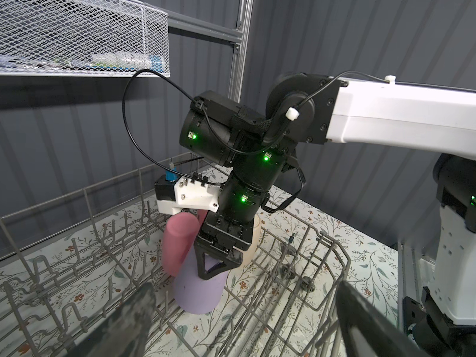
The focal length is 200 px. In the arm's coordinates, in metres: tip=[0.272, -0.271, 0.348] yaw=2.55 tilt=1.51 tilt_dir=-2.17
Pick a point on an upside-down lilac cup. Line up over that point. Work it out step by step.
Upside-down lilac cup: at (197, 290)
Spot straight below the gripper: below the picture
Offset right in the picture ≈ -0.042 m
Offset up in the picture ≈ 0.129 m
Picture right, in the arm's axes = (cos(yaw), sin(yaw)) = (cos(2.55), sin(2.55)) = (-0.830, 0.558)
Picture up, in the arm's axes = (-sin(yaw), cos(yaw)) = (-0.558, -0.830)
Move = offset right × picture right + offset up × picture up = -0.042 × (-0.830, 0.558) + 0.129 × (-0.558, -0.830) = (-0.037, -0.131) m
New position = tip + move = (0.272, -0.271) + (-0.037, -0.131) = (0.235, -0.402) m
Distance to move = √((-0.037)² + (-0.131)²) = 0.136 m
Lined up already (within 0.02 m)? 0.136 ≥ 0.02, so no
